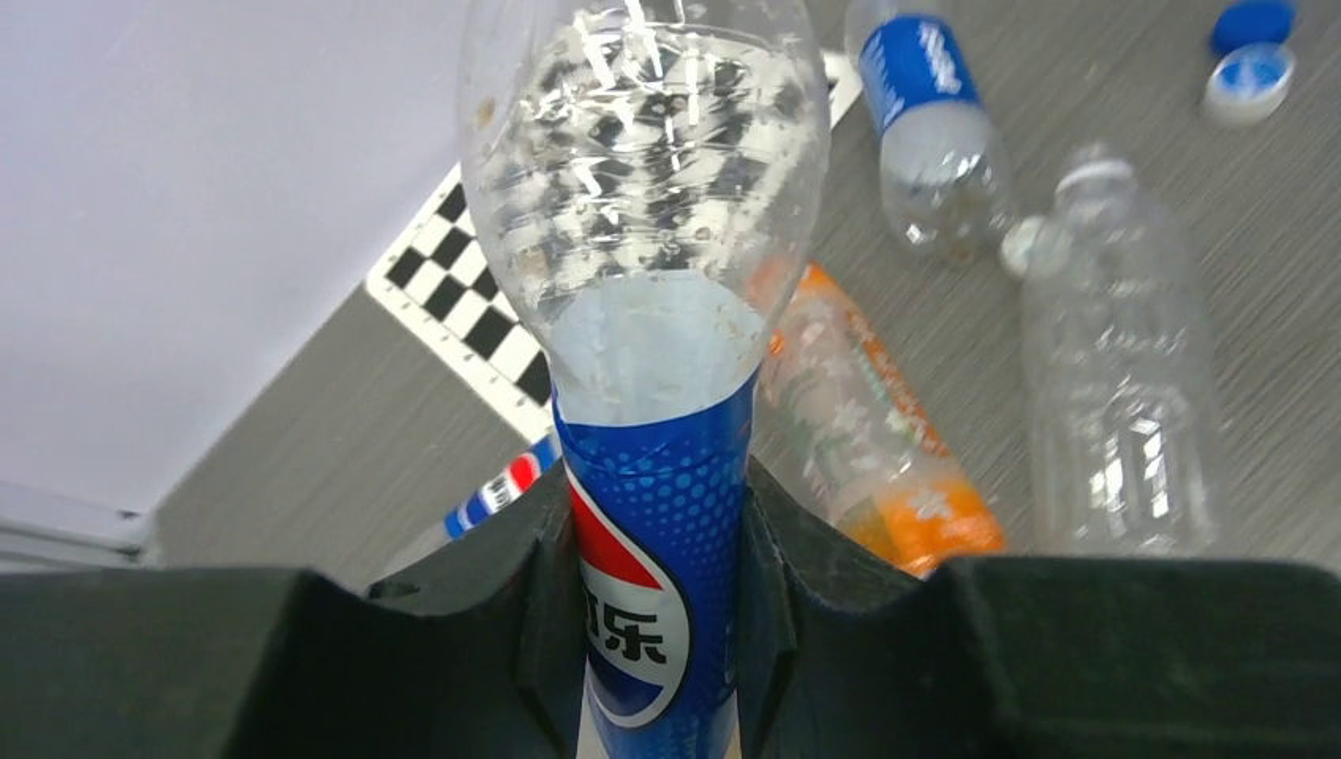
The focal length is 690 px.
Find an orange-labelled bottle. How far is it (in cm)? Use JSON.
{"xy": [895, 494], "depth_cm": 26.9}
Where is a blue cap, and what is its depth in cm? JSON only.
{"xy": [1235, 35], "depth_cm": 33.4}
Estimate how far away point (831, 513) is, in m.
0.291
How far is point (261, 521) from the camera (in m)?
0.560
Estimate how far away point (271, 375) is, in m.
0.663
